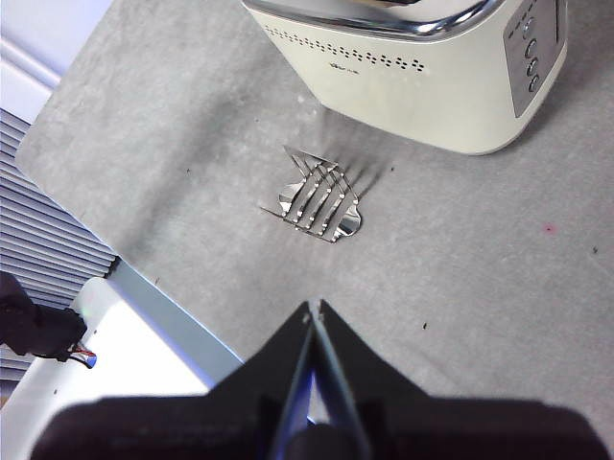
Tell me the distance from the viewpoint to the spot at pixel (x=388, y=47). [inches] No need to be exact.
12
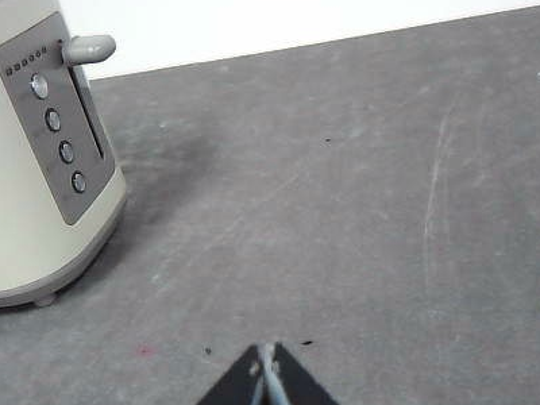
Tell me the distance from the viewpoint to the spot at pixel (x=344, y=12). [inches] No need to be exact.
29
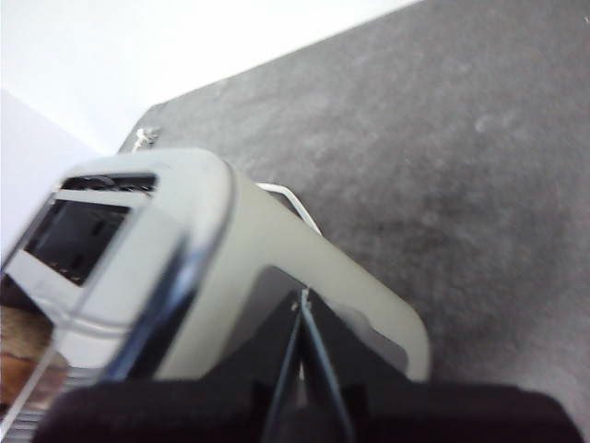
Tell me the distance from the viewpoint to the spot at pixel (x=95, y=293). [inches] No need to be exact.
6
